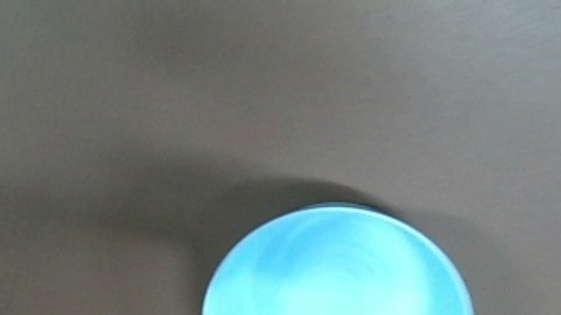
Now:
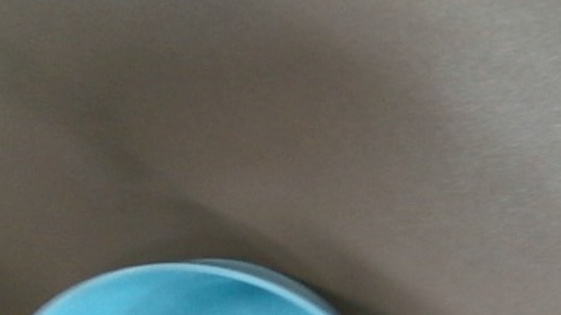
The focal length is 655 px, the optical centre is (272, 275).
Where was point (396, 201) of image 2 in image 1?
[408, 137]
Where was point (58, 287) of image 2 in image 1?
[209, 254]
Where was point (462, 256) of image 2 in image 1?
[459, 159]
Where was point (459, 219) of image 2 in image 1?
[451, 137]
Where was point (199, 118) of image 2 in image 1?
[271, 122]
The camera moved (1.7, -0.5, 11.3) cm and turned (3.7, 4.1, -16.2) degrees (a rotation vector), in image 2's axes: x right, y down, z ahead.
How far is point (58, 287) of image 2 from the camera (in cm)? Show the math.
Match in image 1: (209, 254)
Lens distortion: small
Without the rotation = (209, 254) rotated by (-3.7, -4.1, 16.2) degrees = (164, 272)
Shift in x = 164 - 58 = 106 px
Pixels from centre = 164 - 272 = -108 px
Depth = (focal length * move right - pixels from centre * move ahead) / shift = (655 * 1.7 - (-108) * 11.3) / 106 = (1113.5 - (-1220.4)) / 106 = 2333.9 / 106 = 22.0 cm
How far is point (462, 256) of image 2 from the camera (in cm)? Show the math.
Match in image 1: (459, 159)
Lens distortion: small
Without the rotation = (459, 159) rotated by (-3.7, -4.1, 16.2) degrees = (427, 252)
Shift in x = 427 - 462 = -35 px
Pixels from centre = 427 - 272 = 155 px
Depth = (focal length * move right - pixels from centre * move ahead) / shift = (655 * 1.7 - 155 * 11.3) / (-35) = (1113.5 - 1751.5) / (-35) = -638 / (-35) = 18.2 cm
